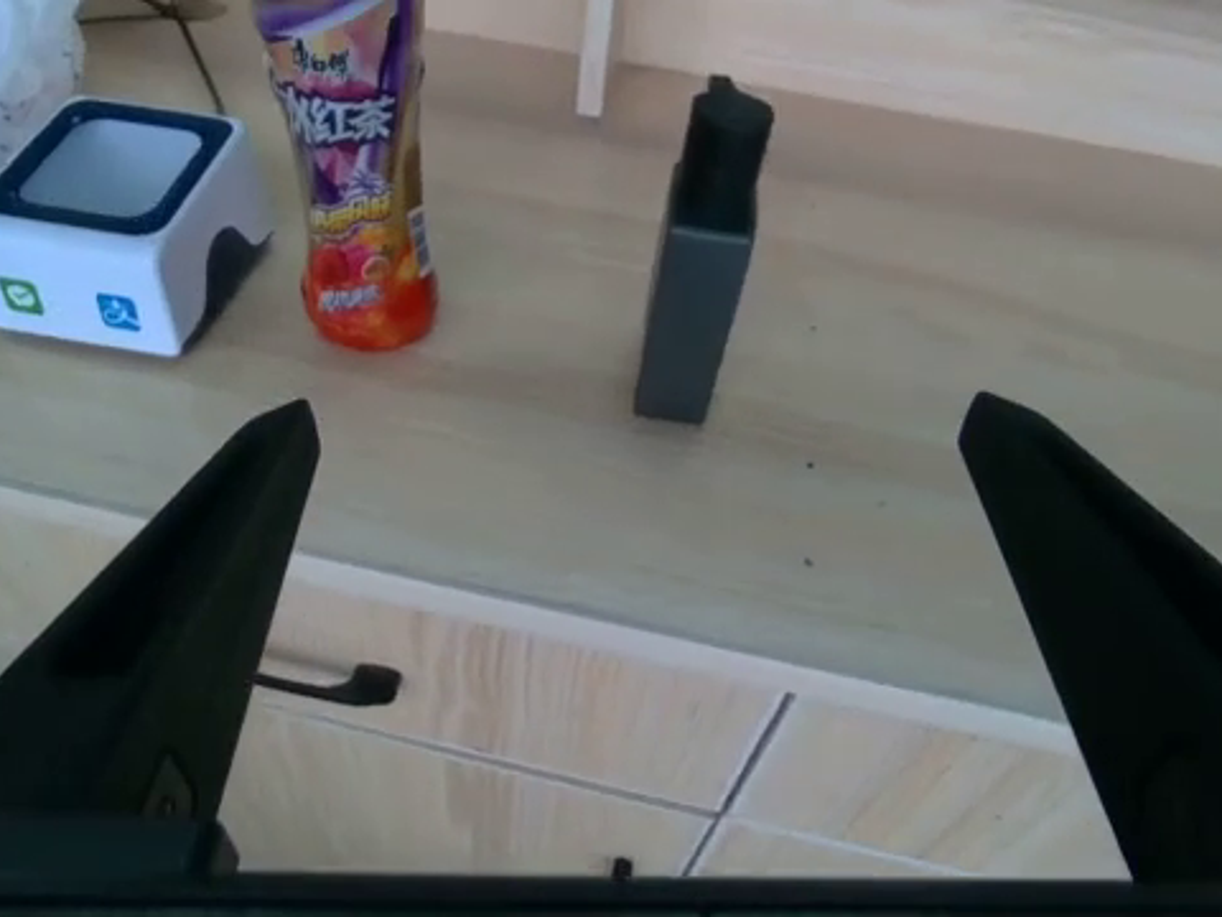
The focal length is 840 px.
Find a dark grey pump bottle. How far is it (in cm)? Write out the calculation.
Position in the image: (696, 263)
Opposite edges: (671, 420), (737, 88)
Span in the image = sqrt((737 - 671)**2 + (420 - 88)**2) = 338 px
Actual span ~ 13.9 cm
Depth = focal length * actual span / span in the image = 840 * 13.9 / 338 = 34.5 cm
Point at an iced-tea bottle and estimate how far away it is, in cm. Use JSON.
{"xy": [355, 166], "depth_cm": 33.1}
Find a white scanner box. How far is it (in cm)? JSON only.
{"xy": [110, 225], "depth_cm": 35.8}
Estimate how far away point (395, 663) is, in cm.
37.4
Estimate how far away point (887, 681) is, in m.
0.308
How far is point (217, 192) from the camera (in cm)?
39.1
